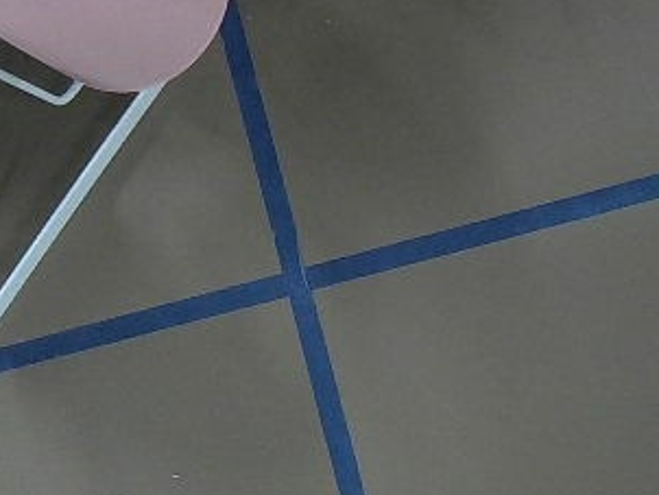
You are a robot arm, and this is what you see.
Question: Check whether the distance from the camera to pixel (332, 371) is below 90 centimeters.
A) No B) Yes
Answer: B

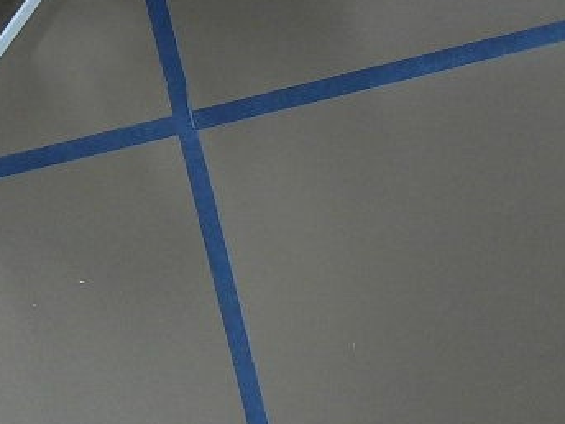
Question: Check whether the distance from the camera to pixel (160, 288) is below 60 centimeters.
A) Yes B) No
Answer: A

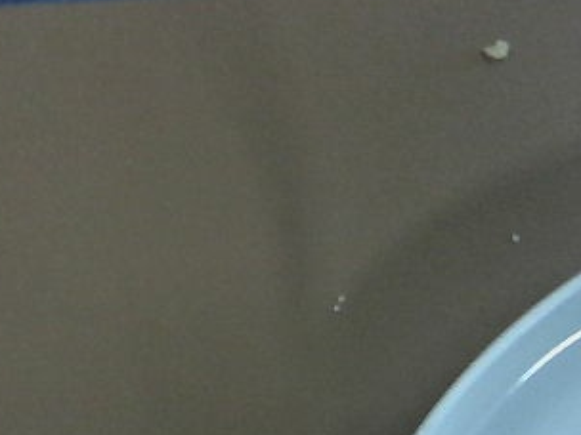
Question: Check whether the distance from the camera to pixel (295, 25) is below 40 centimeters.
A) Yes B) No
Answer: A

